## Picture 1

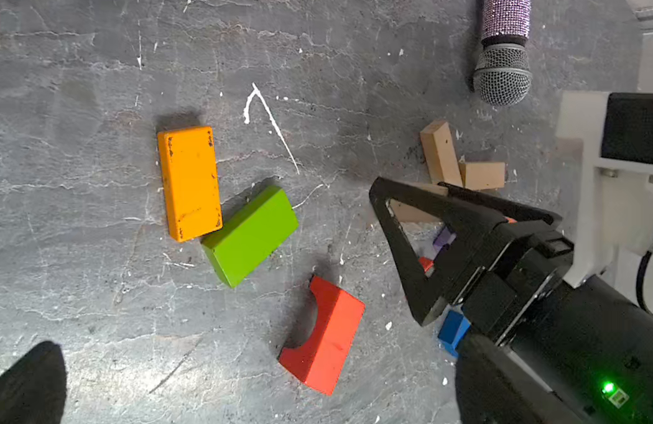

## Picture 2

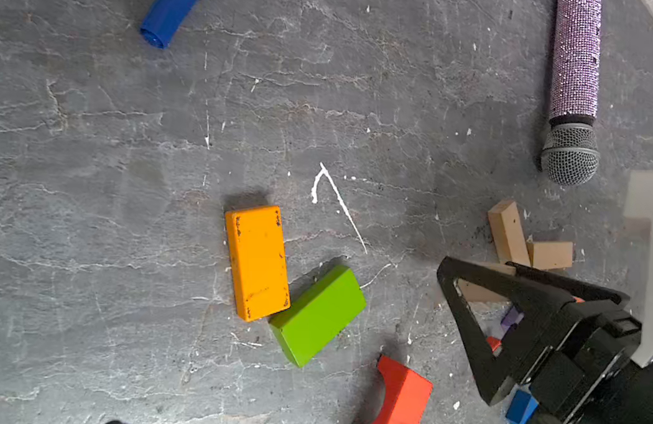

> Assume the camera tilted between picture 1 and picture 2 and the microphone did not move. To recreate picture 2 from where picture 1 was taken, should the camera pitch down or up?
up
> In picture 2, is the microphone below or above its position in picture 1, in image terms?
below
